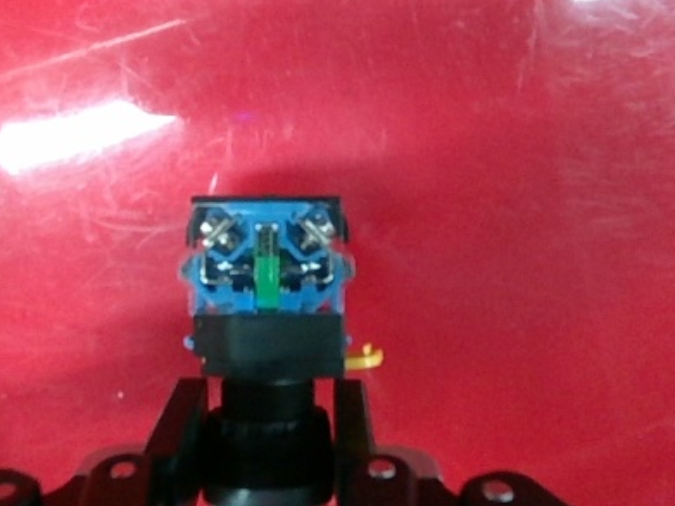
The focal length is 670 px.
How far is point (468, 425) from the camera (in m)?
0.194
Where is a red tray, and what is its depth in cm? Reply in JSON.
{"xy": [534, 16], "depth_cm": 17.8}
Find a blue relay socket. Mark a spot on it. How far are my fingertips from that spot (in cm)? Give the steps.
Where the fingertips would meet: at (269, 445), depth ≈ 16.4 cm
Blue relay socket: at (264, 258), depth ≈ 13.6 cm
Forward = object depth - fingertip depth = 13.6 - 16.4 = -2.8 cm
Right of the fingertips ≈ 0.1 cm
Down from the fingertips ≈ -4.9 cm
Total distance = √(forward² + right² + down²) = √((-2.8)² + 0.1² + (-4.9)²) = 5.6 cm
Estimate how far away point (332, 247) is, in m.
0.139
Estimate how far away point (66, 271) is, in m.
0.182
